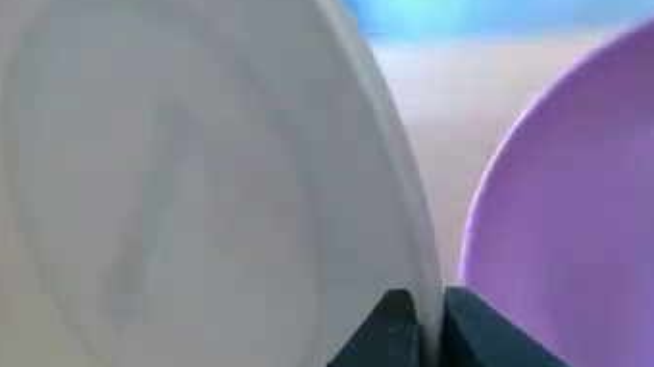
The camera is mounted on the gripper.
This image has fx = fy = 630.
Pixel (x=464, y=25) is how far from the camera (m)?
Estimated at 1.719 m.

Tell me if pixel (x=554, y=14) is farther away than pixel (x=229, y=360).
yes

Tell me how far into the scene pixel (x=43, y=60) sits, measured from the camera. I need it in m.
Close to 0.170 m.

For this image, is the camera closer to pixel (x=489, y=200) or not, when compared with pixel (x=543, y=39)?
yes

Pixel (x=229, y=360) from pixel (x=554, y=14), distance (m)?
Close to 1.610 m.

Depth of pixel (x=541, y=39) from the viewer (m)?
The depth is 0.306 m.

